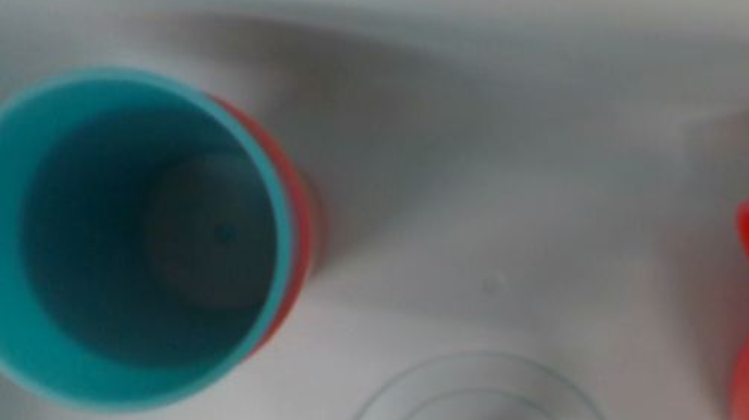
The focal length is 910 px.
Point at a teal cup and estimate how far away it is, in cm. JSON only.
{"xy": [146, 212], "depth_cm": 16.2}
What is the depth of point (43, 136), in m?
0.12
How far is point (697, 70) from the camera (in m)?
0.14
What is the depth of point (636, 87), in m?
0.16
